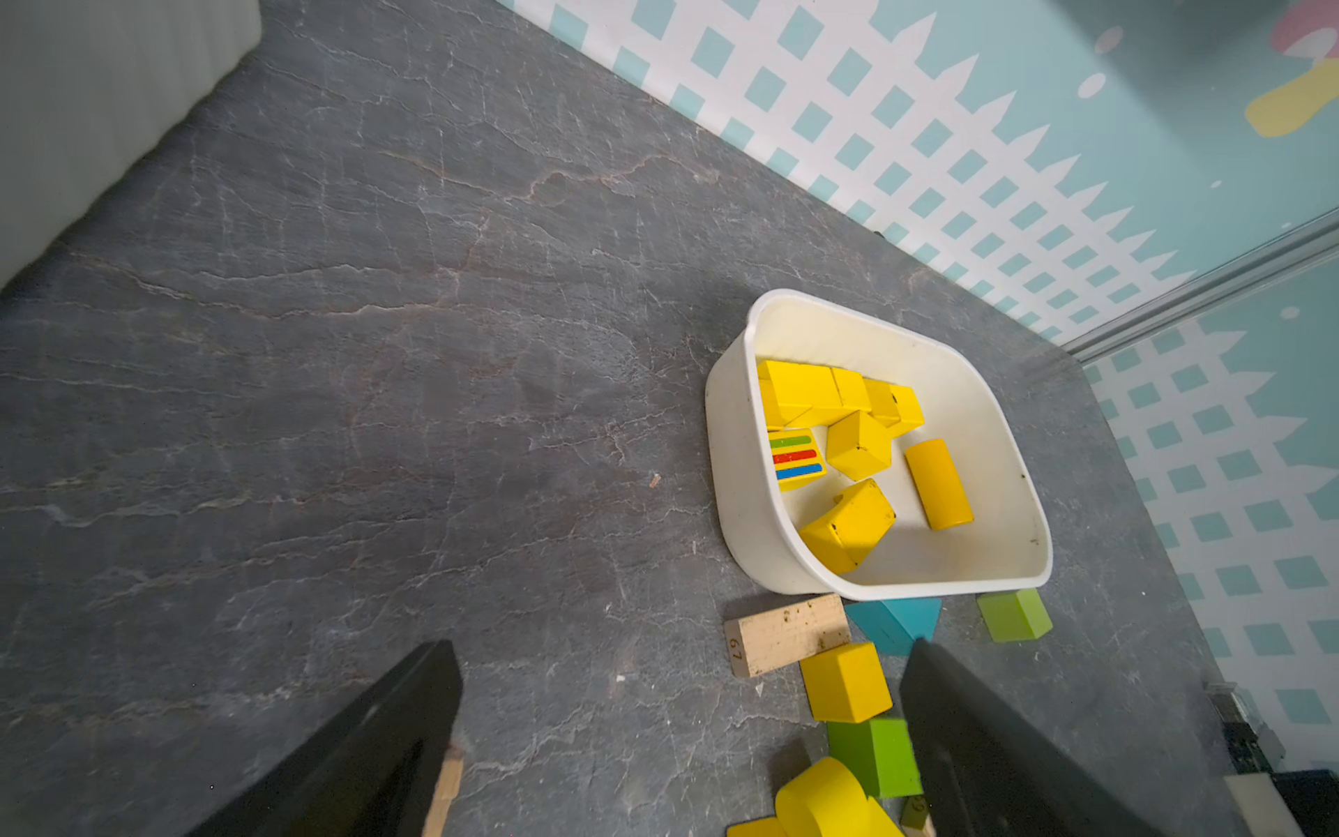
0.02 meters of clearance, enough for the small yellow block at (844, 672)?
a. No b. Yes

a.

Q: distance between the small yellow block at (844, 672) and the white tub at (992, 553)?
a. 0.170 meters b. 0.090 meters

a.

